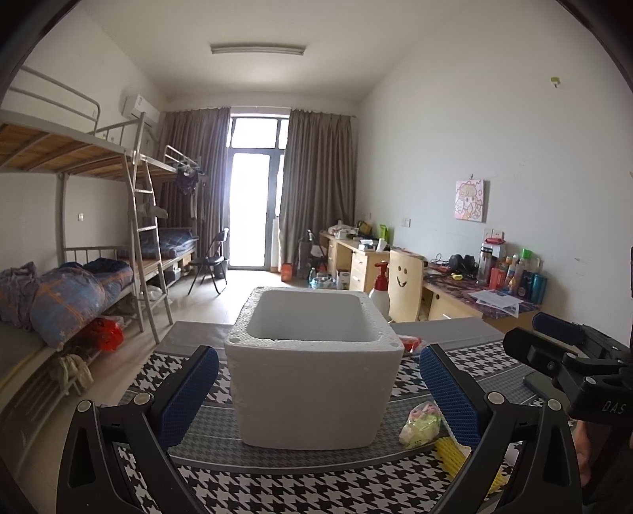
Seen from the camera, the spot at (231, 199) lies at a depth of 3.61 meters.
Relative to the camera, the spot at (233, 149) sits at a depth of 3.39 meters.
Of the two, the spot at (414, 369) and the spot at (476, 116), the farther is the spot at (476, 116).
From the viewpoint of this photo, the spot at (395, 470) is 0.21 meters away.
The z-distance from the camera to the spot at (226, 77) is 2.54 meters.
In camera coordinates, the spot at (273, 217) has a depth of 3.82 meters.
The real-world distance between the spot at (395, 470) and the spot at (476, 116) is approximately 2.00 meters.
